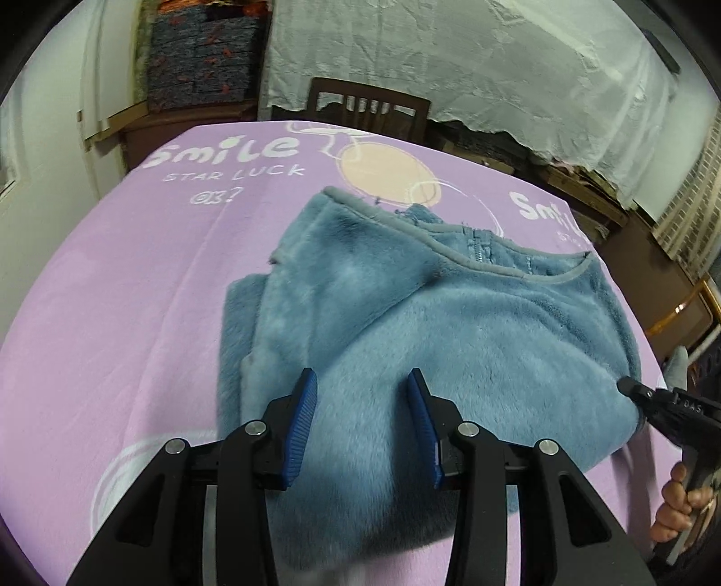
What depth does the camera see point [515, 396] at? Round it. Point [515, 396] sits 13 cm from the camera.
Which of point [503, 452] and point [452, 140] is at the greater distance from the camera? Between point [503, 452] and point [452, 140], the object deeper in the scene is point [452, 140].
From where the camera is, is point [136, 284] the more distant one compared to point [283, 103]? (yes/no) no
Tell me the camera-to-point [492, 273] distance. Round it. Looking through the camera, point [492, 273] is about 19 cm away.
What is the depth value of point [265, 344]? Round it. The estimated depth of point [265, 344] from the camera is 12 cm.
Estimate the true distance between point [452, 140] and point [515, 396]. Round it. A straight line from point [452, 140] to point [515, 396] would be 111 cm long.
